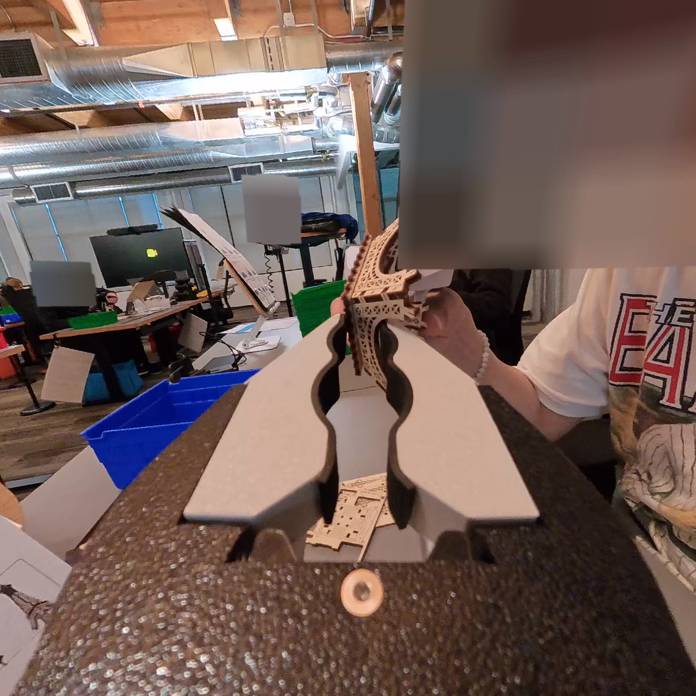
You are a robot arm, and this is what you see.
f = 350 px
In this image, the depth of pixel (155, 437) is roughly 49 cm.
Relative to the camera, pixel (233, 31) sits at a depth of 329 cm.
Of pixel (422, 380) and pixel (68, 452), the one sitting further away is pixel (68, 452).
